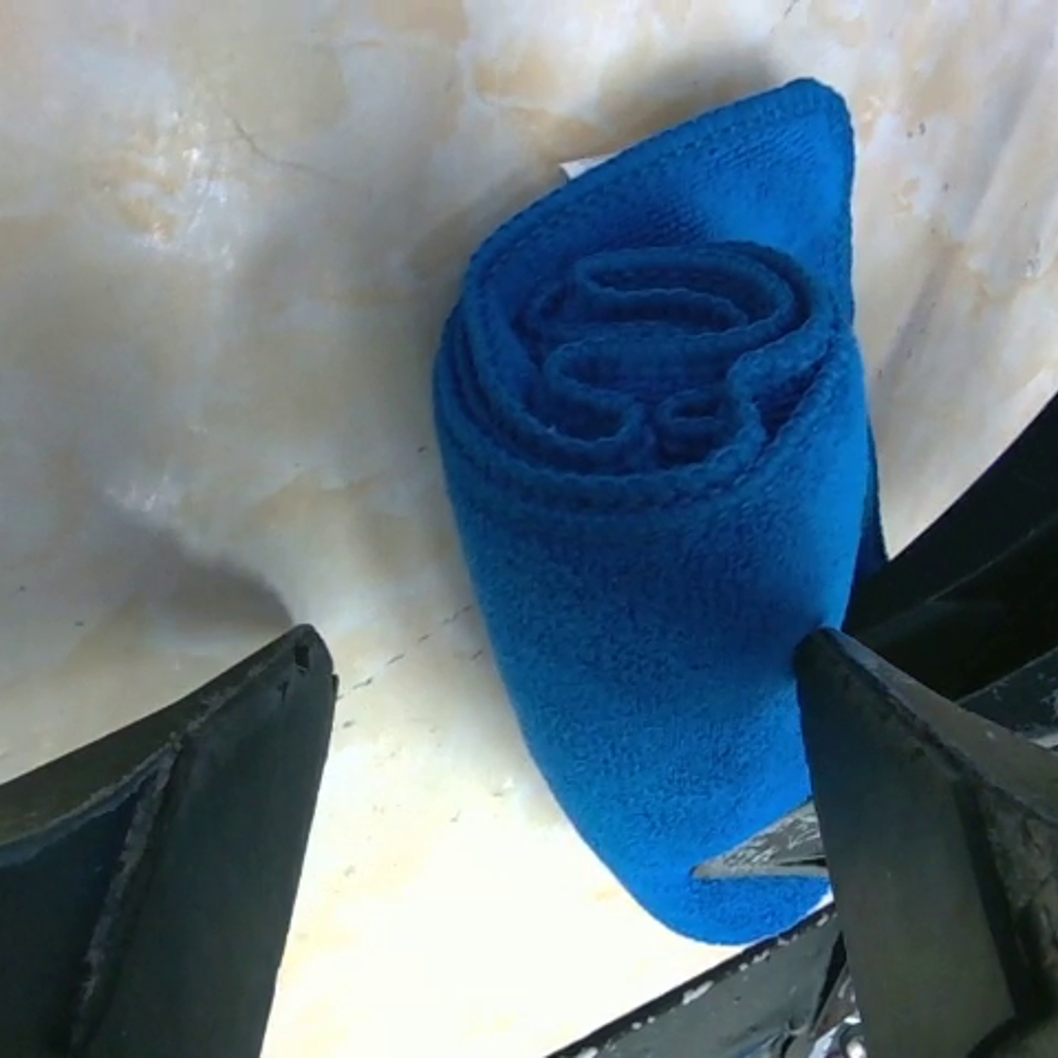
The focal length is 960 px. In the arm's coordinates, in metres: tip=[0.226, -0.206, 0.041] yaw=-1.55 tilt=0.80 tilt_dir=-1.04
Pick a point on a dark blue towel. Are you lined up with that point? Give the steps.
Dark blue towel: pixel (653, 430)
Going straight down, the gripper lands at: (562, 652)
Error right in the picture ≈ 0.012 m
Error up in the picture ≈ 0.036 m
Picture right, in the arm's axes = (cos(yaw), sin(yaw)) = (cos(-1.55), sin(-1.55)) = (0.021, -1.000)
Picture up, in the arm's axes = (-sin(yaw), cos(yaw)) = (1.000, 0.021)
Move = error right × picture right + error up × picture up = 0.012 × (0.021, -1.000) + 0.036 × (1.000, 0.021) = (0.036, -0.011) m
Goal = tip + move = (0.226, -0.206) + (0.036, -0.011) = (0.262, -0.217) m
Length of the move = √(0.036² + (-0.011)²) = 0.038 m
Lined up (within 0.02 m)? 0.038 ≥ 0.02, so no
